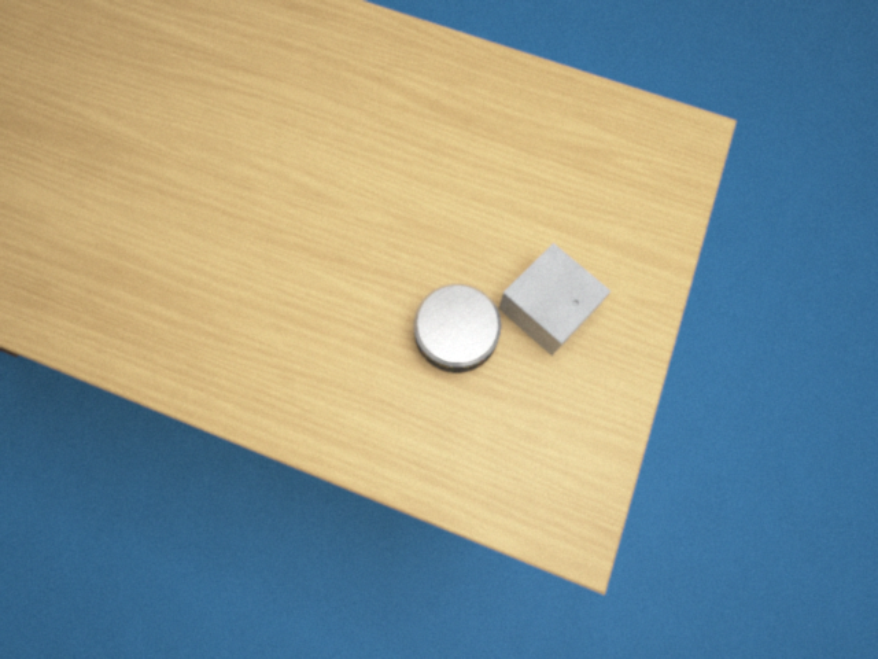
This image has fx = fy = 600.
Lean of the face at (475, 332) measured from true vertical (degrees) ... 90
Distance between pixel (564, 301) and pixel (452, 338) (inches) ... 4
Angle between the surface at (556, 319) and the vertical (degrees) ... 90
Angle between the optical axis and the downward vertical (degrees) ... 18
